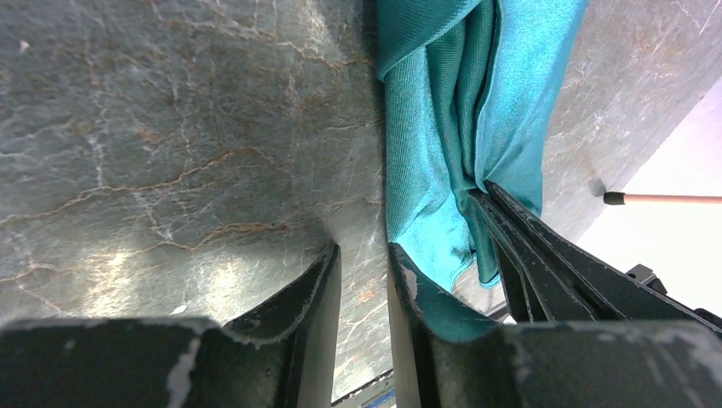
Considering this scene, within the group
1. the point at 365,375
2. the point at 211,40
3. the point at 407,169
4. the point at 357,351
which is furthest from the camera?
the point at 365,375

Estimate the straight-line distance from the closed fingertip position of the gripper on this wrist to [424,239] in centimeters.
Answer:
4.2

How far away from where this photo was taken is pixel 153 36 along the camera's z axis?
6.6 cm

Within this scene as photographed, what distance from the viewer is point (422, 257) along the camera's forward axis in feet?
0.63

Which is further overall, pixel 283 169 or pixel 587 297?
pixel 587 297

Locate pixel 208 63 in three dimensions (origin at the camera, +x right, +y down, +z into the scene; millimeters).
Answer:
(-32, -29, 74)

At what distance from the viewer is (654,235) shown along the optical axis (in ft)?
2.07

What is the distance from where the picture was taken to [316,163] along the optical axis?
0.369 feet

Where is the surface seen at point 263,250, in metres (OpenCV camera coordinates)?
(-0.034, 0.015, 0.122)

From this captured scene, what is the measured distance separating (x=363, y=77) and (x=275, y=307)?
0.07m

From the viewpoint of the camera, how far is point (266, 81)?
0.279 ft

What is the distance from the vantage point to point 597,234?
68.8 centimetres

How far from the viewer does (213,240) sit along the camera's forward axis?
0.10m

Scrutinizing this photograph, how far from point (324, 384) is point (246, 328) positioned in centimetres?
3.5

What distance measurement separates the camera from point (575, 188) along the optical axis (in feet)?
1.23

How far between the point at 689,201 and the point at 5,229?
2.032 ft

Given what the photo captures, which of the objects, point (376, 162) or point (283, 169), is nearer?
point (283, 169)

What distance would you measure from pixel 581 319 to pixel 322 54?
13.0cm

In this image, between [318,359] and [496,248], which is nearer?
[318,359]

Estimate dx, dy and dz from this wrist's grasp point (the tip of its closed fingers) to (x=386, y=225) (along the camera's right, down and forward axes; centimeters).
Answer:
(1.1, -0.9, 1.6)

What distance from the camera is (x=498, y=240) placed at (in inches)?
6.72

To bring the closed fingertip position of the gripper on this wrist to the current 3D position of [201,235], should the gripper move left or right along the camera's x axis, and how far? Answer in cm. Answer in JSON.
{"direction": "left", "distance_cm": 4.4}

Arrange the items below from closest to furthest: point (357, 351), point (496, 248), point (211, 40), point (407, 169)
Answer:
point (211, 40)
point (407, 169)
point (496, 248)
point (357, 351)

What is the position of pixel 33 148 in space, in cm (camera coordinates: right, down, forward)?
(-5.9, -1.0, 6.5)

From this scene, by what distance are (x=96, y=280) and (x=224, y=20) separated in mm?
69

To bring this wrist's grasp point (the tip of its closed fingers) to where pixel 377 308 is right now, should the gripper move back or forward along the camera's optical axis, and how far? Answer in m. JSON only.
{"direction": "forward", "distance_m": 0.075}
